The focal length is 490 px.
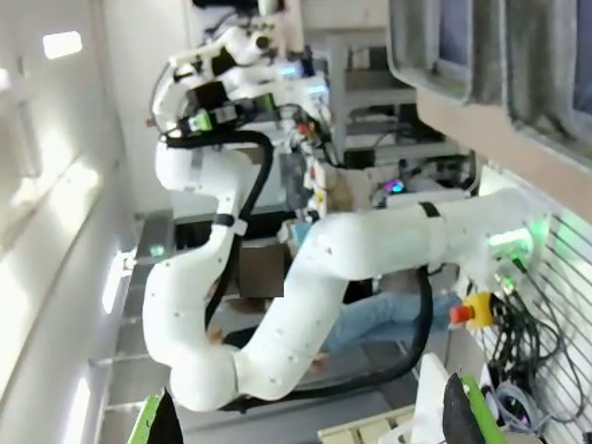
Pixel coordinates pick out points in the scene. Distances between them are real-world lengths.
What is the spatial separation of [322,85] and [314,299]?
5.091ft

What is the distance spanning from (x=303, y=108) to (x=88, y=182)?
2.455 meters

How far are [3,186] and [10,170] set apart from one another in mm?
156

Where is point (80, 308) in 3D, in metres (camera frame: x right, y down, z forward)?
(-1.600, 0.618, 3.376)

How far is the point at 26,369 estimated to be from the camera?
238.4 centimetres

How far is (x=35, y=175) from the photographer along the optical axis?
2.875 m

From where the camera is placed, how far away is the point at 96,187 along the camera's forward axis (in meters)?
4.145

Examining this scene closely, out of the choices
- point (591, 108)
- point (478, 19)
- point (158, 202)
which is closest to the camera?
point (591, 108)

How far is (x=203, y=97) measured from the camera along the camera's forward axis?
29.66 inches

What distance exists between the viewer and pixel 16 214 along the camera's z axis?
2.601 meters

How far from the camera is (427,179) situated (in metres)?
2.737

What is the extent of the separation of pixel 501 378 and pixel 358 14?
109.34 inches

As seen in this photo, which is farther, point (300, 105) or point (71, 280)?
point (71, 280)

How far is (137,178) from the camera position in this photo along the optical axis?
223.04 inches

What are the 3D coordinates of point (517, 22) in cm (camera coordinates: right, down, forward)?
(23.5, -21.9, 46.5)

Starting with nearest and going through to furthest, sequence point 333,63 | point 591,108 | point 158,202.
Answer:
point 591,108, point 333,63, point 158,202

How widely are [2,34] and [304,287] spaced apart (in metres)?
2.934

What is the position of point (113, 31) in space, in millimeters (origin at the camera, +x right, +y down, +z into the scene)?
(-2088, -2242, 5181)

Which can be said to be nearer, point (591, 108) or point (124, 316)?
point (591, 108)

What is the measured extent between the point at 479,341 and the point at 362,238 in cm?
47.2

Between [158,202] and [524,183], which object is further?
[158,202]

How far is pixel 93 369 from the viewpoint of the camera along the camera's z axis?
3333mm

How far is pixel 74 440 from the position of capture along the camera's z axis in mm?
2611
